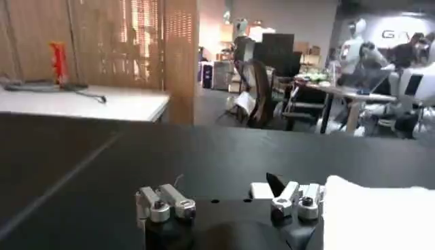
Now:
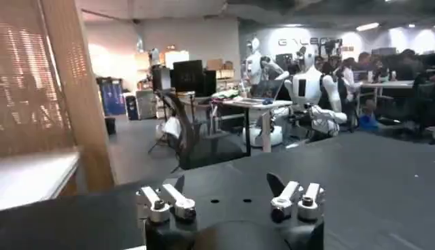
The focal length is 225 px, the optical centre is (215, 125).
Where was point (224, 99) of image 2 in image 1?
[309, 82]
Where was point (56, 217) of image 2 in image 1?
[158, 133]
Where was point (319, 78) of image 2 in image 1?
out of view
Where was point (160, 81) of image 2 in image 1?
[243, 52]
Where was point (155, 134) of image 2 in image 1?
[225, 105]
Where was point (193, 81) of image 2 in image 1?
[280, 55]
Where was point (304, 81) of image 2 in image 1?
[418, 77]
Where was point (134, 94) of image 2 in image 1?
[212, 64]
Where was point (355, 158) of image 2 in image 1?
out of view
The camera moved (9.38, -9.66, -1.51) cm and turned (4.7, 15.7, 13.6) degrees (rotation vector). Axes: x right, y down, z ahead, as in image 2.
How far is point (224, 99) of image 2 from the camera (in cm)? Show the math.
Same point in image 1: (309, 82)
Lens distortion: small
Corrected for the turn = (309, 82) rotated by (-4.7, -15.7, -13.6) degrees = (233, 91)
Parallax in x = 233 − 224 = 9 px, too small to triangulate
Estimated depth ≈ 242.3 cm
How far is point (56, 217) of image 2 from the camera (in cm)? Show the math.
Same point in image 1: (158, 133)
Lens distortion: small
Corrected for the turn = (158, 133) rotated by (-4.7, -15.7, -13.6) degrees = (92, 176)
Parallax in y = 176 − 217 = -41 px
Pixels from centre = 176 − 125 = 51 px
Depth = (focal length × move down − pixels from centre × move ahead) / parallax = (225 × (-9.66) − 51 × (-1.51)) / (-41) = (-2173.5 − (-77.01)) / (-41) = -2096.49 / (-41) = 51.1 cm
